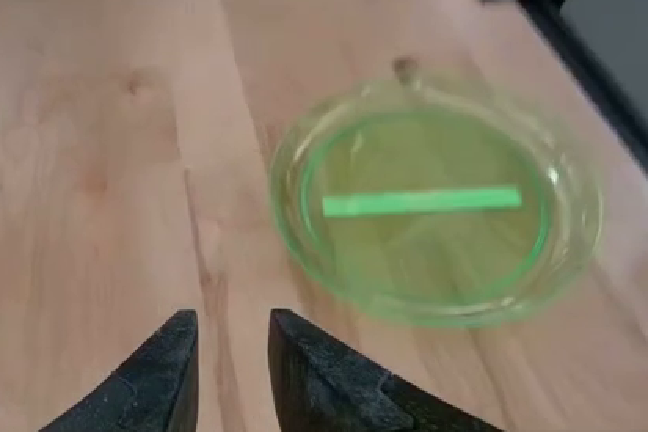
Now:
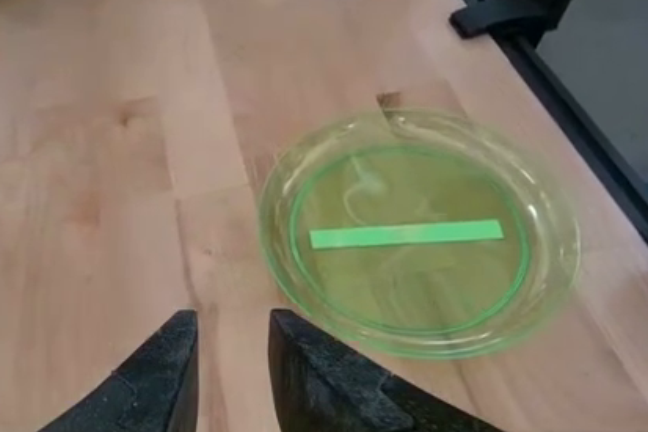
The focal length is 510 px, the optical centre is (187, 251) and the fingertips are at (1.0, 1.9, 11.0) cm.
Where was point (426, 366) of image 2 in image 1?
[440, 335]
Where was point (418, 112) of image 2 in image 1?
[435, 77]
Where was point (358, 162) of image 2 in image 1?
[372, 128]
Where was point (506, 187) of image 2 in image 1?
[525, 154]
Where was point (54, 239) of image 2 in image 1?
[61, 208]
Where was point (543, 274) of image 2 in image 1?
[563, 241]
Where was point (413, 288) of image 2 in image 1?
[428, 256]
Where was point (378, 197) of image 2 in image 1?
[392, 164]
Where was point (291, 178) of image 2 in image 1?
[302, 145]
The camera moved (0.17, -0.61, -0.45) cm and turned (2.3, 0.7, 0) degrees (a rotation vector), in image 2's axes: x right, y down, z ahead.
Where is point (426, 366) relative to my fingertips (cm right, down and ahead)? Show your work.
In image 1: (440, 335)
Lens distortion: small, but there's too little parallax to triangulate reliably
Depth: about 23.4 cm
Right of the camera = (x - centre x) * depth / focal length = (426 - 187) * 23.4 / 510 = 11.0 cm
Down from the camera = (y - centre y) * depth / focal length = (366 - 251) * 23.4 / 510 = 5.3 cm
Offset = (right, down, depth) - fingertips = (11.0, 5.3, 23.4) - (1.0, 1.9, 11.0) = (10.0, 3.4, 12.4) cm
Would the fingertips close on that exact spot? no
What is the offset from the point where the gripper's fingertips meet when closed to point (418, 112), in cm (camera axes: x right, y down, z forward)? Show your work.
In image 1: (435, 77)
Lens distortion: small
Corrected for the turn = (435, 77) rotated by (-2.3, -0.7, 0) degrees = (424, 100)
Shift in y = 100 - 112 = -12 px
Pixels from centre = 100 - 251 = -151 px
Depth = (focal length * move down - pixels from centre * move ahead) / shift = (510 * (-0.61) - (-151) * (-0.45)) / (-12) = (-311.1 - 67.95) / (-12) = -379.05 / (-12) = 31.6 cm
Right of the camera = (x - centre x) * depth / focal length = (418 - 187) * 31.6 / 510 = 14.3 cm
Down from the camera = (y - centre y) * depth / focal length = (112 - 251) * 31.6 / 510 = -8.6 cm
Offset = (right, down, depth) - fingertips = (14.3, -8.6, 31.6) - (1.0, 1.9, 11.0) = (13.3, -10.5, 20.6) cm
Would the fingertips close on that exact spot? no
